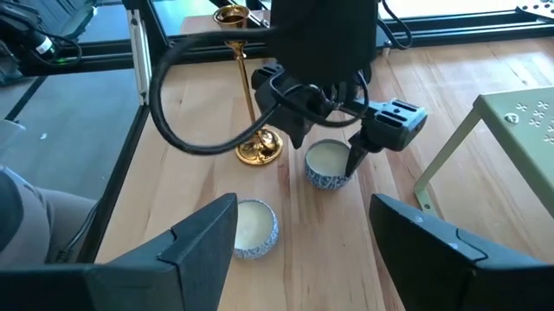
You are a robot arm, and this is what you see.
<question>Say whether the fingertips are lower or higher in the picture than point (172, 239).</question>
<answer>Higher.</answer>
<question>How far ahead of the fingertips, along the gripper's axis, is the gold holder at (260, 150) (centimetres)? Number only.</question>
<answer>26.7</answer>
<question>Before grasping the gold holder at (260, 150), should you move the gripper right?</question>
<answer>No.</answer>
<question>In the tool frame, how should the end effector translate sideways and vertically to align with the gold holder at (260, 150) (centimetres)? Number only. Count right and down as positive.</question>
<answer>[-4.1, 7.2]</answer>
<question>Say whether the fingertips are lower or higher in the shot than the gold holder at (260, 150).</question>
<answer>Lower.</answer>
